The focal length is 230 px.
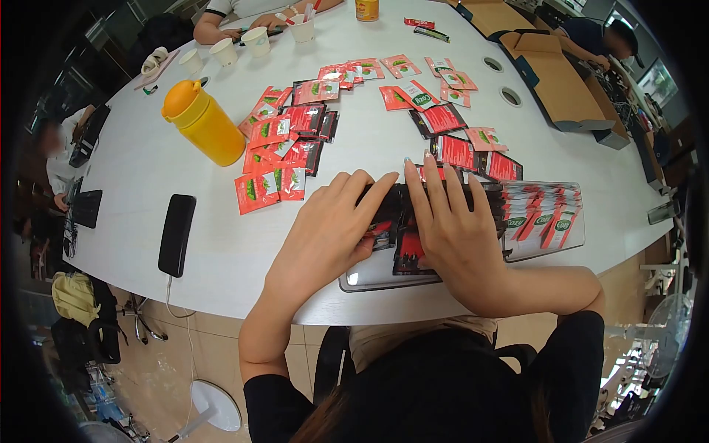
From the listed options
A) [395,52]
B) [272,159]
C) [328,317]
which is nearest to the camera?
[328,317]

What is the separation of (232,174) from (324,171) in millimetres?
164

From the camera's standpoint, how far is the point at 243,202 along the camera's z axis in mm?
328

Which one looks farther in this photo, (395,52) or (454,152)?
(395,52)

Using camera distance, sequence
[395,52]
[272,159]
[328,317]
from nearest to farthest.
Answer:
[328,317], [272,159], [395,52]

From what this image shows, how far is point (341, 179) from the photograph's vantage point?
219 mm

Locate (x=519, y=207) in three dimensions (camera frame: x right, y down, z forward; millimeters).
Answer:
(221, -18, 254)

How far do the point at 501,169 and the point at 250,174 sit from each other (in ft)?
1.394

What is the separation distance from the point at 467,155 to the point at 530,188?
122 mm

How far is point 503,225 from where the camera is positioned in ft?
0.756

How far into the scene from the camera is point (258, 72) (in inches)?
16.22

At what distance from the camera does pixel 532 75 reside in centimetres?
34.7

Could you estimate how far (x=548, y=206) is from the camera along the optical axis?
0.833 feet

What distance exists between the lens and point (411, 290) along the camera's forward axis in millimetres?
304

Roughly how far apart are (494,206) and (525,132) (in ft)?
0.936

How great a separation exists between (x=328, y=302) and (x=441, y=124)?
34.4 centimetres

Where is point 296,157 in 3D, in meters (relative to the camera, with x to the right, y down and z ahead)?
(-0.098, -0.100, 0.340)

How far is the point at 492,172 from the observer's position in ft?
1.091

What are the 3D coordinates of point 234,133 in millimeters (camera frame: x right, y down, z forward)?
(-203, -142, 310)

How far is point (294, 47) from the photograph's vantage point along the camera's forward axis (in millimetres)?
430

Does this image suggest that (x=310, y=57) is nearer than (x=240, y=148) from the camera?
No

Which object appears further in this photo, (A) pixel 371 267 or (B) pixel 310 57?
(B) pixel 310 57

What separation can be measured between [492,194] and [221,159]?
15.30 inches
